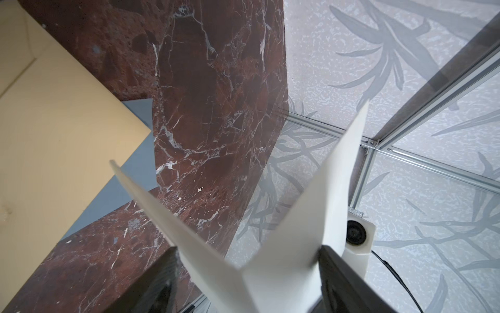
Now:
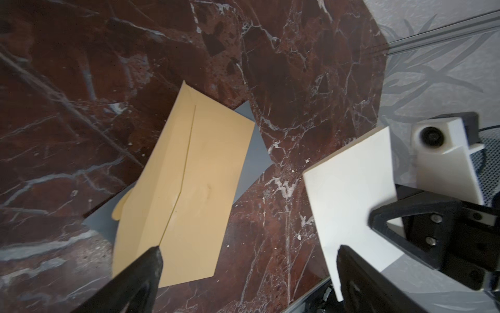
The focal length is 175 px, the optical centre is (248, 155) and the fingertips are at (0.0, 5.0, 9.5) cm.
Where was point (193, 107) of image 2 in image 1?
[29, 58]
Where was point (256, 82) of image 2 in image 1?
[171, 82]
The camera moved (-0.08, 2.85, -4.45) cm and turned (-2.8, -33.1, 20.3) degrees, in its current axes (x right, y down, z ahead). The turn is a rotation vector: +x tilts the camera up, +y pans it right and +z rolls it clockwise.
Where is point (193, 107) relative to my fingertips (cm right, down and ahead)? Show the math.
In image 1: (29, 58)
Lens distortion: small
Corrected for the turn = (29, 58) rotated by (2.8, 33.1, -20.3) degrees = (176, 124)
Parallax in x = 176 − 193 = -17 px
Pixels from centre = 176 − 248 = -72 px
Depth = (focal length × move right − pixels from centre × move ahead) / parallax = (175 × (-0.08) − (-72) × (-4.45)) / (-17) = (-14 − 320.4) / (-17) = -334.4 / (-17) = 19.7 cm
Right of the camera ≈ -6.2 cm
Down from the camera ≈ -5.1 cm
From the fingertips = (right, down, depth) − fingertips = (-6.2, -5.1, 19.7) − (0.0, 5.0, 9.5) = (-6.2, -10.1, 10.2) cm
Between the fingers? no
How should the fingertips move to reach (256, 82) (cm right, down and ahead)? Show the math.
In image 1: (171, 82)
Lens distortion: small, but non-square pixels can throw off triangulation
Depth by eye ≈ 26.4 cm
Right of the camera ≈ 1.1 cm
Down from the camera ≈ -10.3 cm
From the fingertips = (right, down, depth) − fingertips = (1.1, -10.3, 26.4) − (0.0, 5.0, 9.5) = (1.1, -15.3, 16.9) cm
Between the fingers? no
